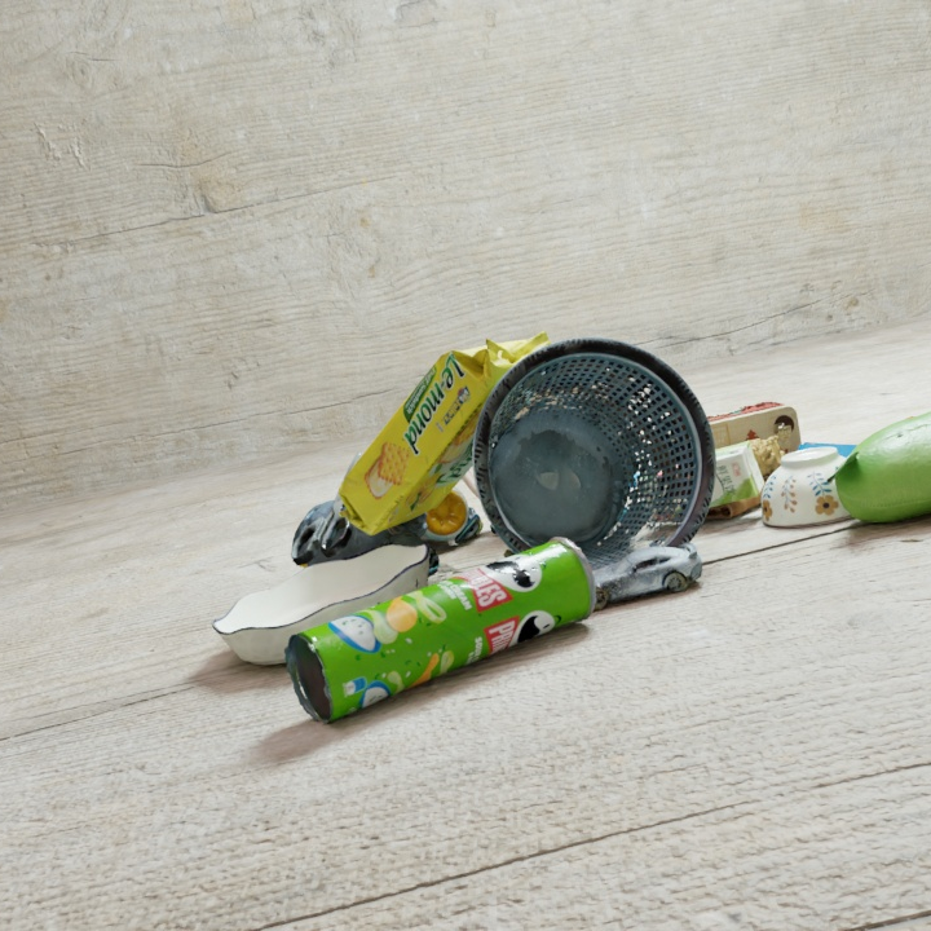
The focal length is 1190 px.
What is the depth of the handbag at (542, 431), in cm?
140.3
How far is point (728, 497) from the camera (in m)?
1.286
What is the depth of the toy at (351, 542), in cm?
131.3
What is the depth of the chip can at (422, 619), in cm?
90.6
